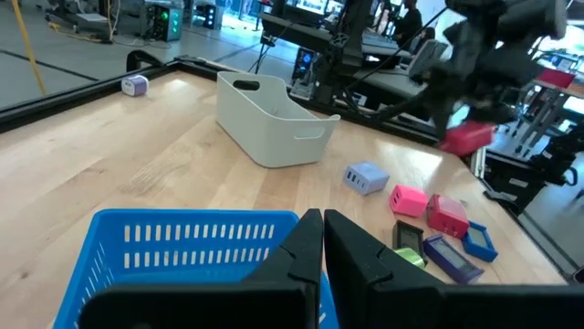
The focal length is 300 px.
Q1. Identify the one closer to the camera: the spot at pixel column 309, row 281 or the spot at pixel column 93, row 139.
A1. spot at pixel column 309, row 281

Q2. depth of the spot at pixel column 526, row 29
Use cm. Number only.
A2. 39.2

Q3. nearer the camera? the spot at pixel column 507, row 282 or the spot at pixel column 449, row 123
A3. spot at pixel column 507, row 282

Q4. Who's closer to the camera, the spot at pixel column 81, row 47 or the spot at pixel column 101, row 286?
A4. spot at pixel column 101, row 286

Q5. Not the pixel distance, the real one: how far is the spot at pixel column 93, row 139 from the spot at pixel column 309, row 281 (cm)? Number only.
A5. 42.0

